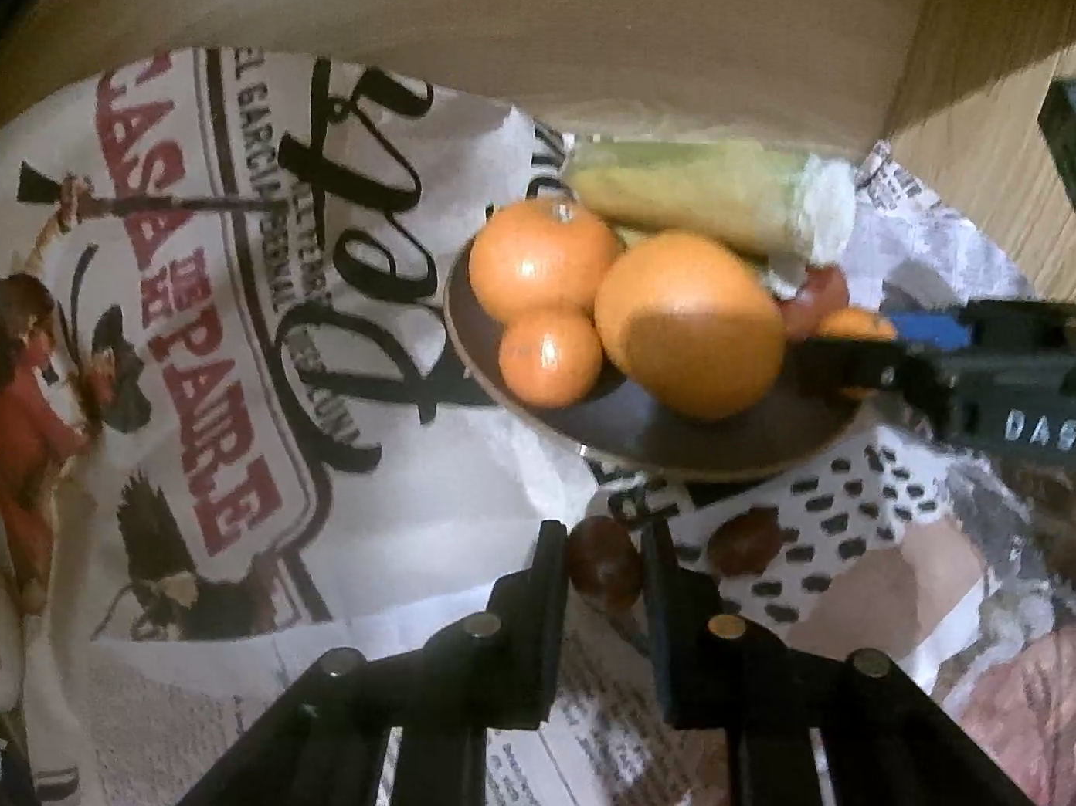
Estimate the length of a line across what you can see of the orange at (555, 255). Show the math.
True size ≈ 5.8 cm
Endpoints: (469, 267), (619, 247)
Apparent size = √((619 − 469)² + (267 − 247)²) = 151 px
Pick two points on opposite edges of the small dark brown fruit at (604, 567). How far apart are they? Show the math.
True size ≈ 2.6 cm
Endpoints: (581, 521), (626, 610)
Apparent size = √((626 − 581)² + (610 − 521)²) = 100 px
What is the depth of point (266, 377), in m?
0.17
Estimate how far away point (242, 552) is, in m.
0.12
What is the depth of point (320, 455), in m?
0.15
